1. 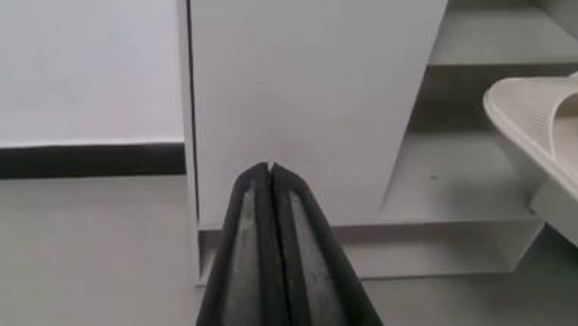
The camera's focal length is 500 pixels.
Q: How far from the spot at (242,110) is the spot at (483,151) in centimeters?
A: 42.3cm
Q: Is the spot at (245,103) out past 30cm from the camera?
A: Yes
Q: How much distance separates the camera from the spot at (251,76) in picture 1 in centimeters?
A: 46.9cm
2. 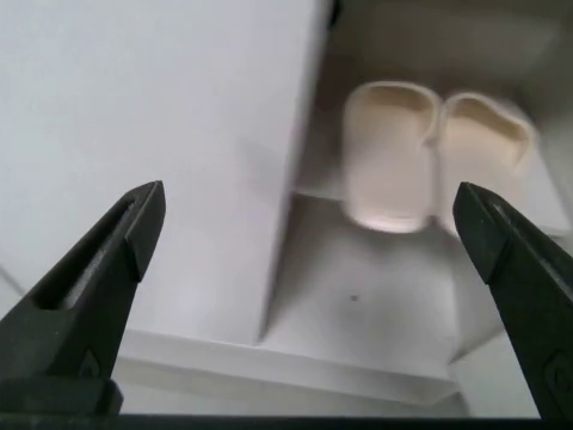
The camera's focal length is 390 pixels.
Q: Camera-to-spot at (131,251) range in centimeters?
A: 10.1cm
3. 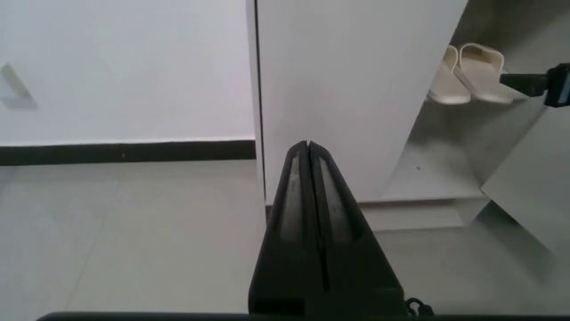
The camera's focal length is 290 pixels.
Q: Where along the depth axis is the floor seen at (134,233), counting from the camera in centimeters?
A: 64.4cm
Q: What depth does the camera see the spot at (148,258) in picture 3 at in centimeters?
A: 61.0cm
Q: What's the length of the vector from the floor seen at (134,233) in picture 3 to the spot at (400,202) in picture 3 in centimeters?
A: 61.4cm
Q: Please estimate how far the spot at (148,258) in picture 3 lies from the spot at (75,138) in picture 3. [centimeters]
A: 36.2cm
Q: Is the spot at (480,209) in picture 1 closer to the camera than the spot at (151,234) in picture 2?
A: No
